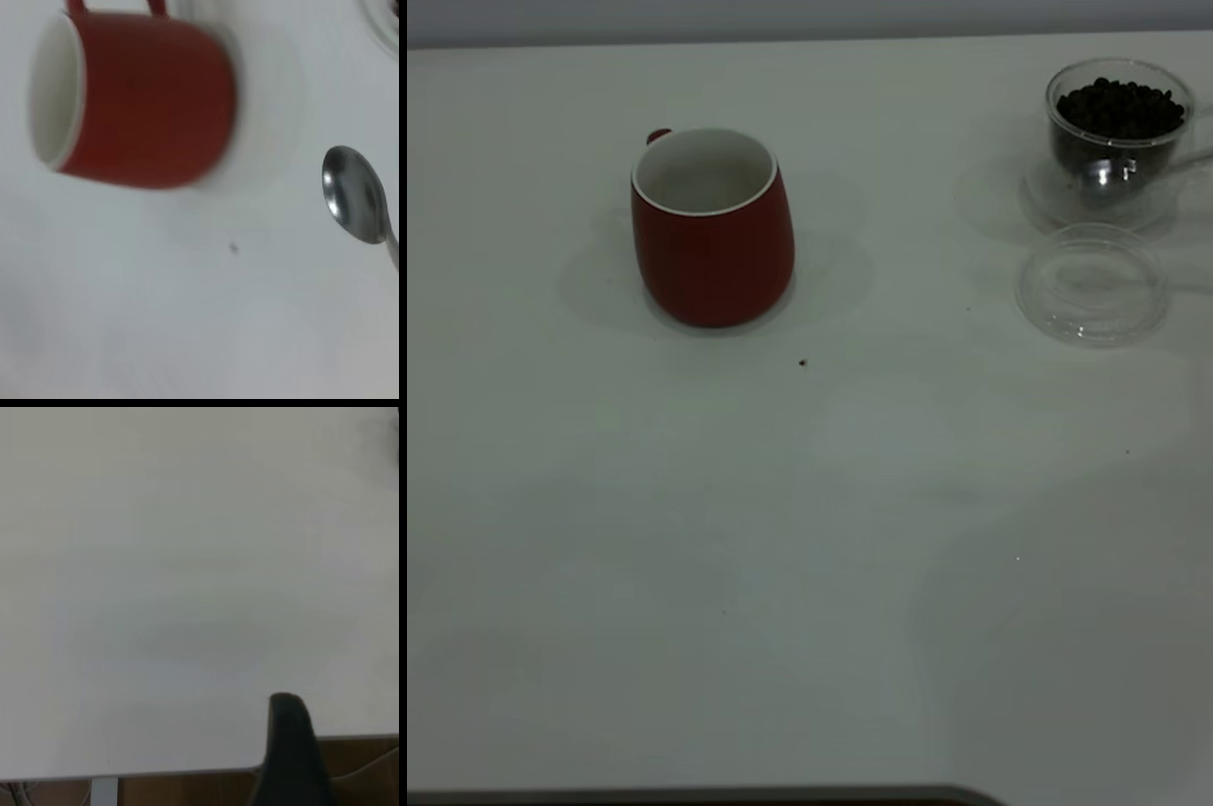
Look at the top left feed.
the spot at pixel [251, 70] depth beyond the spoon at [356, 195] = 192 mm
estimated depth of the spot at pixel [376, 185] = 201 mm
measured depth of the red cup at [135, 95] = 364 mm
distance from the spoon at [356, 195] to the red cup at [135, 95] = 184 mm
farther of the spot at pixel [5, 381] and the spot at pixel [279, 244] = The spot at pixel [5, 381]
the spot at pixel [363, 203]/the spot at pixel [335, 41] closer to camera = The spot at pixel [363, 203]
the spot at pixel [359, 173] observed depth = 202 mm
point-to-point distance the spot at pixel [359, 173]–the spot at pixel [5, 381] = 570 mm
